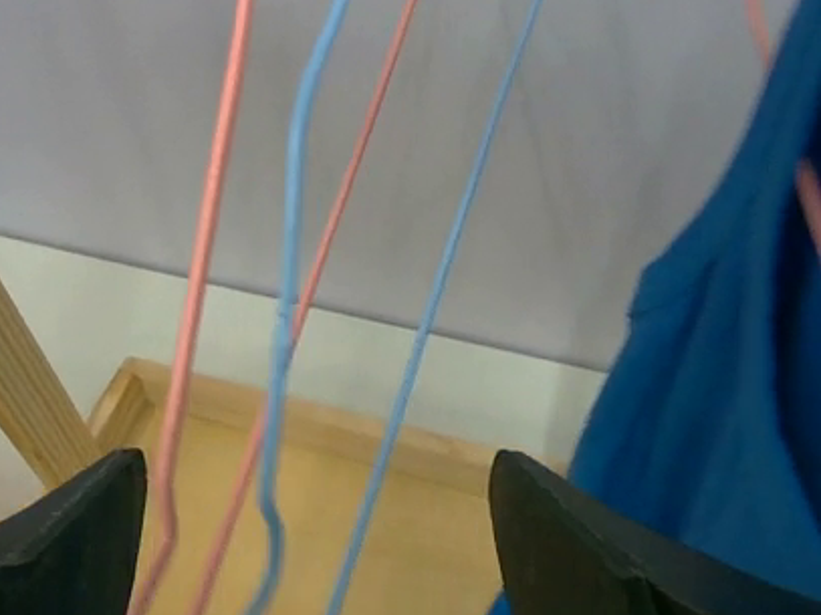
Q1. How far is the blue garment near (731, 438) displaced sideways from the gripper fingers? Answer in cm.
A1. right 17.7

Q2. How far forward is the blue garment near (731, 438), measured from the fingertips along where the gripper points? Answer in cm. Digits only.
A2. 11.3

